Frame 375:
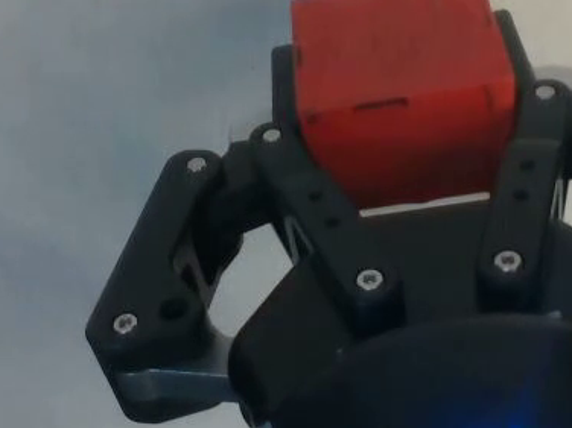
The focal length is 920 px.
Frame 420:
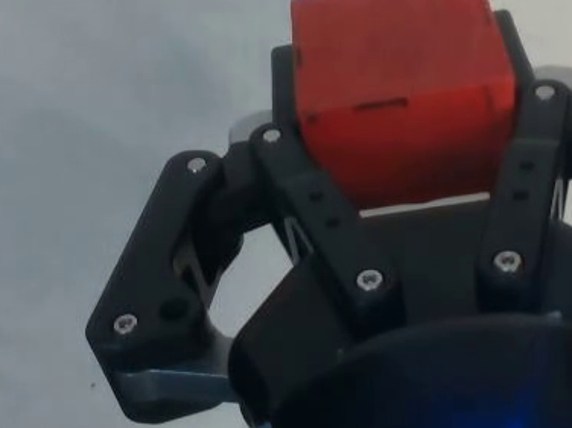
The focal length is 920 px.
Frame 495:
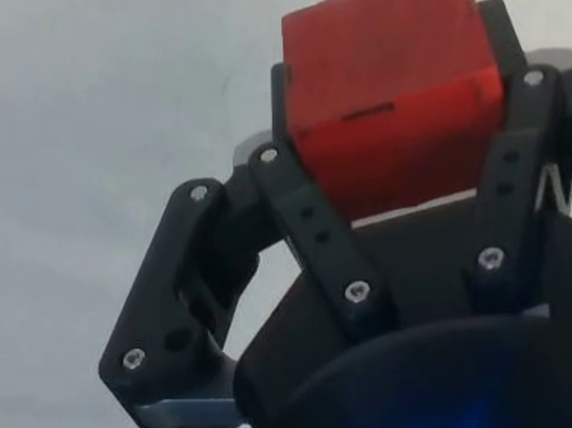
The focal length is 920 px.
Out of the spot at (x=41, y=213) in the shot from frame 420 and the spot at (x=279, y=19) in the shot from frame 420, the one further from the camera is the spot at (x=41, y=213) in the shot from frame 420.
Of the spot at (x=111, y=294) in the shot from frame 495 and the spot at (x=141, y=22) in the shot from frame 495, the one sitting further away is the spot at (x=111, y=294) in the shot from frame 495.
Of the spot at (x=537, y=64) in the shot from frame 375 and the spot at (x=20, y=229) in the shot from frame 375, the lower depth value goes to the spot at (x=537, y=64) in the shot from frame 375.
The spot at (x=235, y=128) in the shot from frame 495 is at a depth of 535 mm.
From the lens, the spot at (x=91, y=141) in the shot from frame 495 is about 539 mm away.
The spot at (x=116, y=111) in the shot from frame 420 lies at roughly 489 mm from the camera.
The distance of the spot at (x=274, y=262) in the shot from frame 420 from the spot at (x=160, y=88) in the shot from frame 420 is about 138 mm.
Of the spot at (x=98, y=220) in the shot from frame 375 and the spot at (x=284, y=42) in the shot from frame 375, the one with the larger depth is the spot at (x=98, y=220) in the shot from frame 375.
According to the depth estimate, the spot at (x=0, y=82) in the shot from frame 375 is 362 mm from the camera.
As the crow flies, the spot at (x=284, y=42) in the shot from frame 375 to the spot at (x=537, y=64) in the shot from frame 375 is 99 mm.
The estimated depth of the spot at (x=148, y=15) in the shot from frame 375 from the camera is 342 mm.
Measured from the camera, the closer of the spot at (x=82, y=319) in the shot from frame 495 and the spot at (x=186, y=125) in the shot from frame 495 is the spot at (x=186, y=125) in the shot from frame 495.
